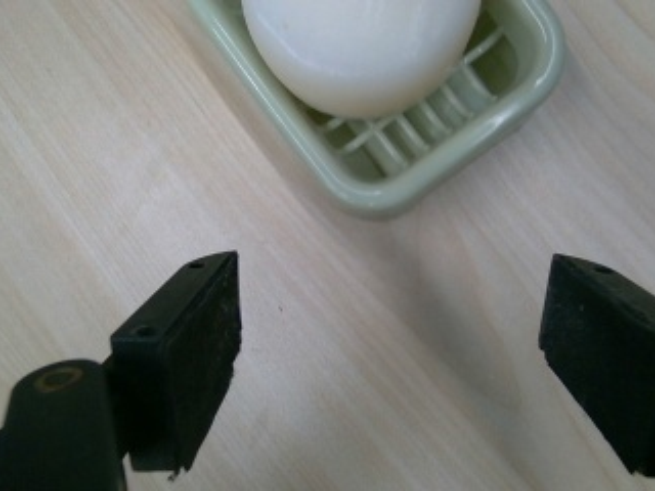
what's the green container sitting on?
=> a pale wood-look surface
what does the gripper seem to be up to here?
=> handling a white object or its dish
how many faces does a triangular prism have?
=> a triangular prism has five faces.
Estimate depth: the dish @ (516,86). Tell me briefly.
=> 12.9 cm or so.
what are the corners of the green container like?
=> the corners are rounded.
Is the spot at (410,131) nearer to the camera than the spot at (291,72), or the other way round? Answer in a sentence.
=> The closer one is the spot at (291,72).
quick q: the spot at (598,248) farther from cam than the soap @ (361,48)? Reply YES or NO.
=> YES
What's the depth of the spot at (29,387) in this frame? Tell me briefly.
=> About 6.3 cm from the camera.
